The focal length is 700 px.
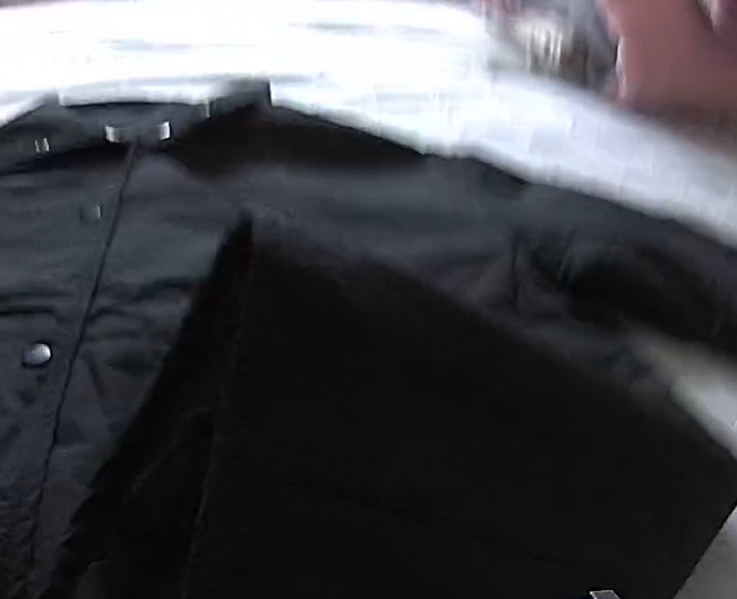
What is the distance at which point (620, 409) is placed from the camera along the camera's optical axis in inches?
9.46

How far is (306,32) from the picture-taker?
1078mm

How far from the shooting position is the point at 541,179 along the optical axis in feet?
1.88

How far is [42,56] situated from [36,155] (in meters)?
0.50

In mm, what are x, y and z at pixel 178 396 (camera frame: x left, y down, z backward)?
(63, 32, -225)

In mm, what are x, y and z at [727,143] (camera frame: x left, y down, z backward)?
(-478, -218, -823)

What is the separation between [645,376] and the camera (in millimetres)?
356

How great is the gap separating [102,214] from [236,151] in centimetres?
13.0

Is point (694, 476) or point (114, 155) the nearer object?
point (694, 476)

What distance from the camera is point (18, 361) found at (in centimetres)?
30.2

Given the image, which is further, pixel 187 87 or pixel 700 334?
pixel 187 87

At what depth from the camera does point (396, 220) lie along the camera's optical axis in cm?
46.2

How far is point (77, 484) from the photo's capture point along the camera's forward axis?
24.5 centimetres

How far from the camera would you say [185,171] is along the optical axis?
50.5 cm

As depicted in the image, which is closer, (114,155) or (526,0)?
(114,155)

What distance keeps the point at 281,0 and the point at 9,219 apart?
109.1cm

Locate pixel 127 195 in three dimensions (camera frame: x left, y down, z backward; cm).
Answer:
(16.7, -7.7, -46.8)

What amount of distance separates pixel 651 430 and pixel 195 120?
0.43m

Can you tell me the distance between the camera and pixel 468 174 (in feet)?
1.77

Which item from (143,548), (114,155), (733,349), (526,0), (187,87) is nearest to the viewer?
(143,548)

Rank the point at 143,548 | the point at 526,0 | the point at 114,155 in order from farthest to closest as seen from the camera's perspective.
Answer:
1. the point at 526,0
2. the point at 114,155
3. the point at 143,548

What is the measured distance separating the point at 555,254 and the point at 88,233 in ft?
0.97

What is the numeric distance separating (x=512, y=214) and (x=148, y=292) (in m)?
0.26
